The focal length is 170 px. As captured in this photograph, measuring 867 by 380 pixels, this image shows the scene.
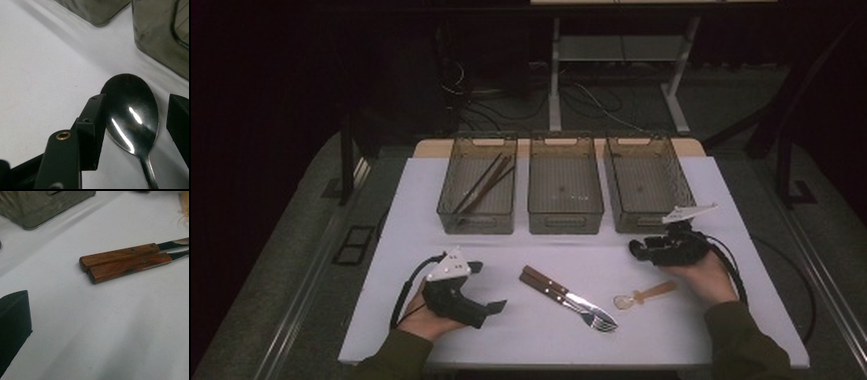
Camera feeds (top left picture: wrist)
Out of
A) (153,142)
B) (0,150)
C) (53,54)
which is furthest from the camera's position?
(53,54)

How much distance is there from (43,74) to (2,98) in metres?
0.04

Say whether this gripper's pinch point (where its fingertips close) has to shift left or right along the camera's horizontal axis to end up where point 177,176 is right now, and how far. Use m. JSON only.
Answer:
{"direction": "right", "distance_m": 0.021}

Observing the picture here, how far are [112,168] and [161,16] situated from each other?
9.2 cm

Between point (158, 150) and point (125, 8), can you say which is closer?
point (158, 150)

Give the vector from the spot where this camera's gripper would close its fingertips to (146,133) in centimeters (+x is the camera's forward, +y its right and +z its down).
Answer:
(-1.9, 0.3, 1.5)

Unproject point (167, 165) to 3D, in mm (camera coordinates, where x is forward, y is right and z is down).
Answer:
(94, 42, 41)

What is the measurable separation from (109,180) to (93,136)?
51 mm

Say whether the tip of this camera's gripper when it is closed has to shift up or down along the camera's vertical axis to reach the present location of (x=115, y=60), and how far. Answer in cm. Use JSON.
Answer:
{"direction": "up", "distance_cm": 3.4}

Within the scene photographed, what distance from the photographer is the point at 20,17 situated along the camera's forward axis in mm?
198

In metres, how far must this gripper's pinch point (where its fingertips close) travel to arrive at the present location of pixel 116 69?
0.04

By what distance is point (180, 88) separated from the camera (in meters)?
0.11

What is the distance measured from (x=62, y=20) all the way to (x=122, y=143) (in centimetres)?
13.8

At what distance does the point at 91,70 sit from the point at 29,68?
58 mm

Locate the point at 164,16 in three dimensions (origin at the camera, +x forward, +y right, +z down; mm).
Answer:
(87, 37, -42)

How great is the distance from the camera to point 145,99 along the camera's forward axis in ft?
0.31

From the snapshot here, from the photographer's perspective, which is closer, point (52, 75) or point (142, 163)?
point (142, 163)

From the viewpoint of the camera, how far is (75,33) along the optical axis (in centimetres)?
16.4

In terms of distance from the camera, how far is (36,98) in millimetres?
143

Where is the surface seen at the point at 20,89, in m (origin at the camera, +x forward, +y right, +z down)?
(0.153, -0.061, -0.004)

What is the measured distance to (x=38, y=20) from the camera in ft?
0.61

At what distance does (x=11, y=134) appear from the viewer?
13.5cm

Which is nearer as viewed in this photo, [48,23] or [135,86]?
[135,86]

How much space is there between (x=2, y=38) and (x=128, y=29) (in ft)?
0.43

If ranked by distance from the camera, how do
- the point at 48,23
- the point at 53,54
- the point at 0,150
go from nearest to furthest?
the point at 0,150 < the point at 53,54 < the point at 48,23

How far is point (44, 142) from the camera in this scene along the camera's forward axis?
124mm

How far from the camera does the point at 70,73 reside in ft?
0.47
